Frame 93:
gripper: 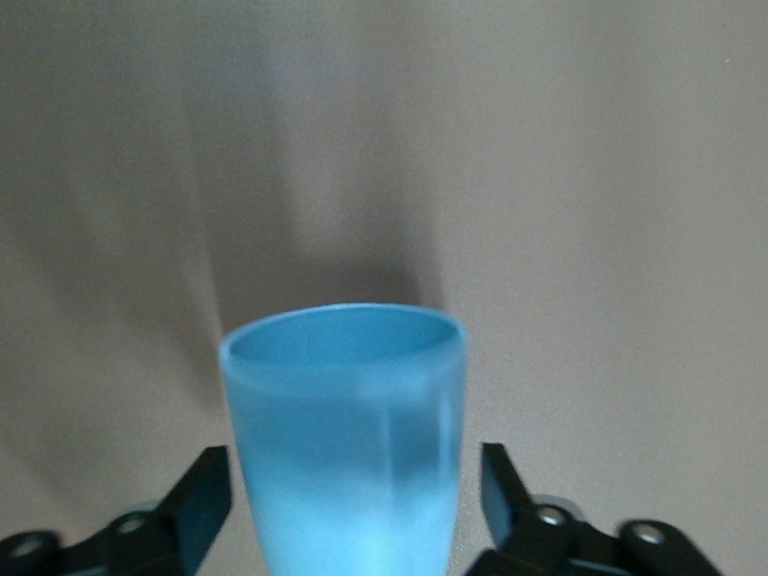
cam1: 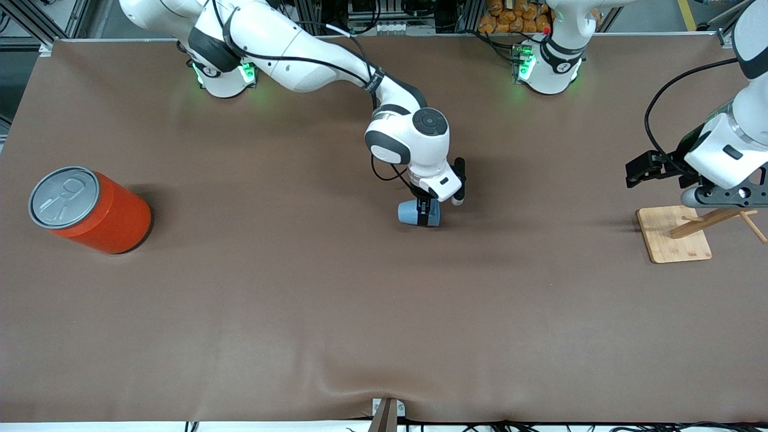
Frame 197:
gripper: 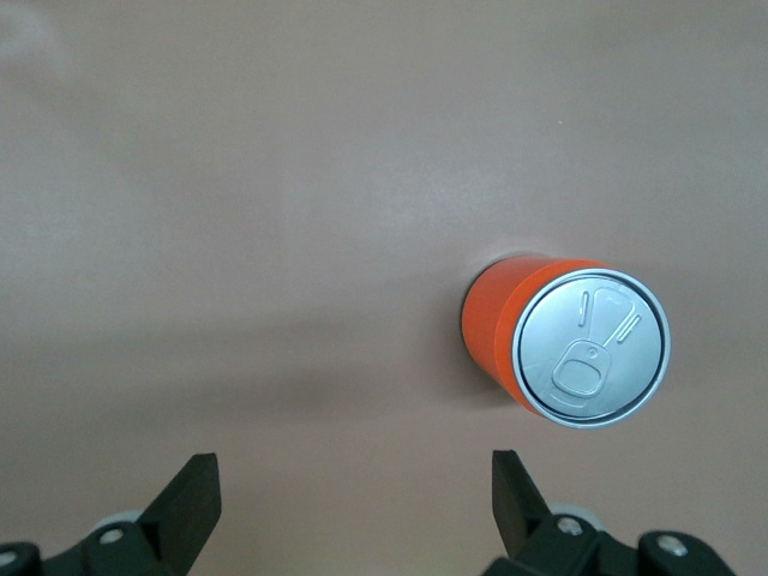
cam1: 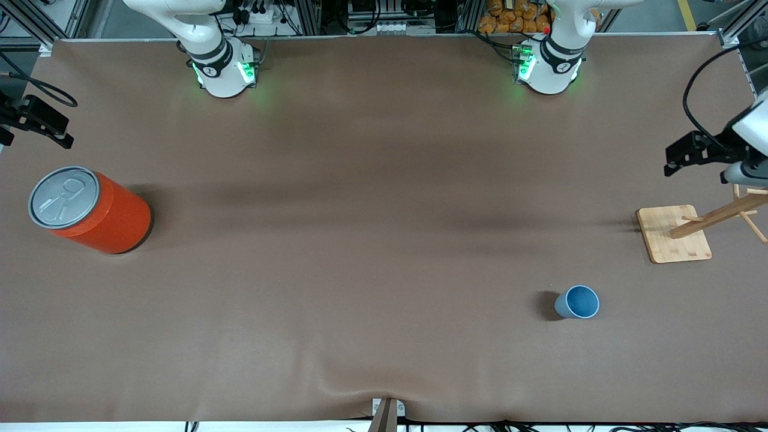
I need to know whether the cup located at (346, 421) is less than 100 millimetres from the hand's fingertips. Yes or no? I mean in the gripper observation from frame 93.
Yes
